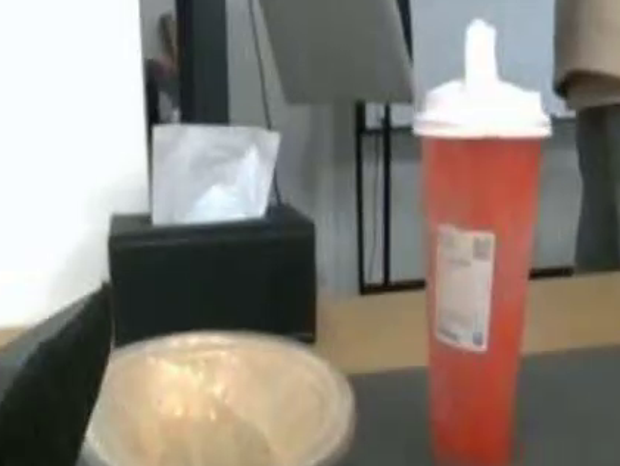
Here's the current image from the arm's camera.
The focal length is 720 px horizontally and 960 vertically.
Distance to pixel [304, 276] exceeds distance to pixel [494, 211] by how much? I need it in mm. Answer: 273 mm
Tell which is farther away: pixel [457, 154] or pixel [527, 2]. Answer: Pixel [527, 2]
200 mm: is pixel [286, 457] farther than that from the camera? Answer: Yep
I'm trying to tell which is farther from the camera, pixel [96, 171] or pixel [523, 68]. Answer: Pixel [523, 68]
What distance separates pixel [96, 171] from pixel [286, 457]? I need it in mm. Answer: 475 mm
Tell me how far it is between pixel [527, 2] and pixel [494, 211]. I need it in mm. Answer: 2799 mm
